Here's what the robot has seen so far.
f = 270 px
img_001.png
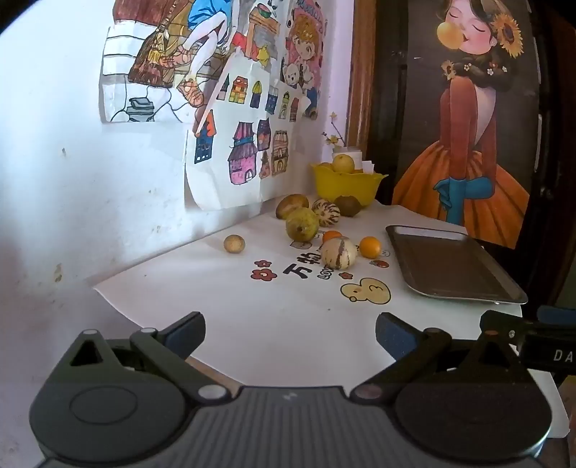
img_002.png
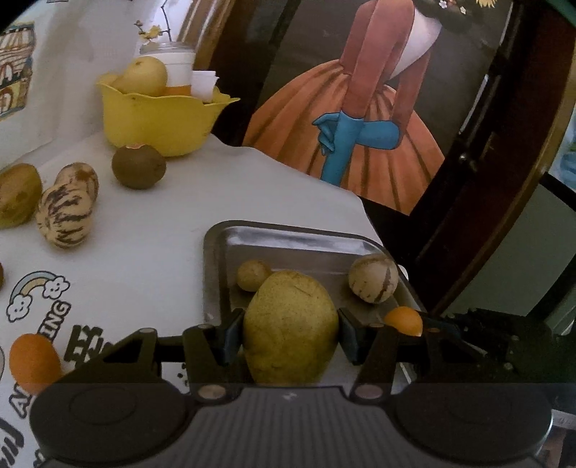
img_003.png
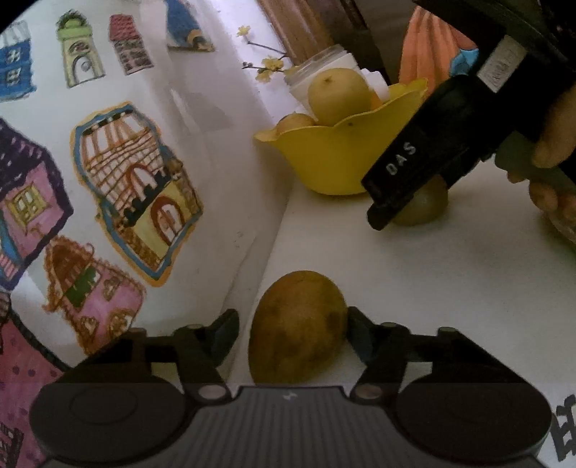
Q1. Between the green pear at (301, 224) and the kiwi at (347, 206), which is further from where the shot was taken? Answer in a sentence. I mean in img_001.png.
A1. It's the kiwi.

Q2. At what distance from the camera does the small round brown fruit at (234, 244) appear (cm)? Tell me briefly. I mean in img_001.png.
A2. Looks like 35.4 centimeters.

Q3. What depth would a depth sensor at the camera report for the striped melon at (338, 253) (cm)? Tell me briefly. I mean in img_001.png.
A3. About 33.4 centimeters from the camera.

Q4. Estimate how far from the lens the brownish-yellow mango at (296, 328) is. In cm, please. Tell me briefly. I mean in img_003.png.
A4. Around 12.0 centimeters.

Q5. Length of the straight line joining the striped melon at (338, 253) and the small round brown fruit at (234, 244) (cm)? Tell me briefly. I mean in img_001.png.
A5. Close to 13.8 centimeters.

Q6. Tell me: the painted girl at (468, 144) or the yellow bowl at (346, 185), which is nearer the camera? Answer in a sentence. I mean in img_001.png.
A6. The closer one is the yellow bowl.

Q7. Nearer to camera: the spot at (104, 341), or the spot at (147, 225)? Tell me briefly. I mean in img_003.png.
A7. The spot at (104, 341).

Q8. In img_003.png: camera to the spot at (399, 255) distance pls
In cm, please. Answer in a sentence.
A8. Its depth is about 19.0 centimeters.

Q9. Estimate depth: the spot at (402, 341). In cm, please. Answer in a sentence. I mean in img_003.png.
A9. The spot at (402, 341) sits about 8.6 centimeters away.

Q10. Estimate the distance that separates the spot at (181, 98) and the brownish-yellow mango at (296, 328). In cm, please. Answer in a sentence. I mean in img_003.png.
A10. My estimate is 19.9 centimeters.

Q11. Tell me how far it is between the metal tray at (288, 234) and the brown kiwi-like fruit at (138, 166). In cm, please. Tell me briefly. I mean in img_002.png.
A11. Around 17.1 centimeters.

